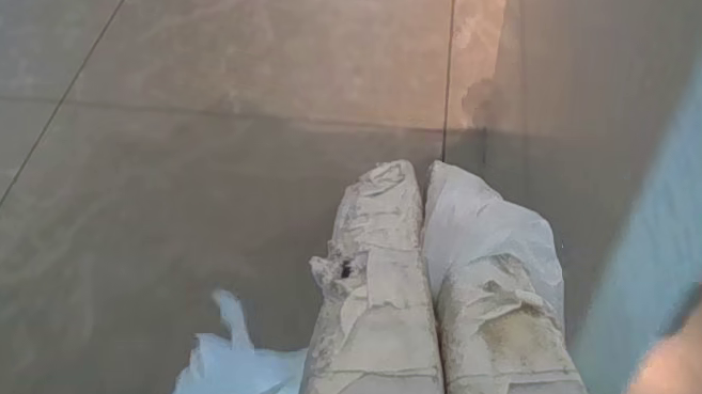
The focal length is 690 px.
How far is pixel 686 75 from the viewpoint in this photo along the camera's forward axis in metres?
0.243

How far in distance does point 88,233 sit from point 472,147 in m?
0.574

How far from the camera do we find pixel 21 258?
93.3 centimetres

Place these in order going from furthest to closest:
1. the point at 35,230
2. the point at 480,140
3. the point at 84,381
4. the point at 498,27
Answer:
the point at 498,27 → the point at 480,140 → the point at 35,230 → the point at 84,381

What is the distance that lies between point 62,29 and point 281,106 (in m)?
0.473

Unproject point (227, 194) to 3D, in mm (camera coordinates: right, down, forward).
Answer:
(-180, -3, 1004)

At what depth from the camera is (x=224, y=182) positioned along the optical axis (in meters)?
1.021

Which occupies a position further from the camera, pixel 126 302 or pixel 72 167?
pixel 72 167

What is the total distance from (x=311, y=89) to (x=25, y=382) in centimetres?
61.8

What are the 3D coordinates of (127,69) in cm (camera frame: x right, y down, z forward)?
(-38.5, -21.8, 119.9)

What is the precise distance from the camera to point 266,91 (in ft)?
3.800

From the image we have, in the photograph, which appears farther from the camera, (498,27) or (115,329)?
(498,27)

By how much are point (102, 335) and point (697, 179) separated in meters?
0.756

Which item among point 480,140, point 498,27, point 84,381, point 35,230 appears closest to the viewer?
point 84,381

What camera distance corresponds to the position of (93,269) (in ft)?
3.017

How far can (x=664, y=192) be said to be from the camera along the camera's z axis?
0.905 ft

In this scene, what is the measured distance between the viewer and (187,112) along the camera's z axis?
1.124 m

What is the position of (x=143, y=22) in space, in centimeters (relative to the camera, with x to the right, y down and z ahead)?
(-38.4, -32.1, 129.1)

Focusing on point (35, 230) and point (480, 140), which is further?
point (480, 140)

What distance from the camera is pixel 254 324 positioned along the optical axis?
85.5cm

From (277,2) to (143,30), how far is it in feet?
0.829

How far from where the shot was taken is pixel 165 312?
87.3 cm

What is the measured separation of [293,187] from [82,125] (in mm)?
371
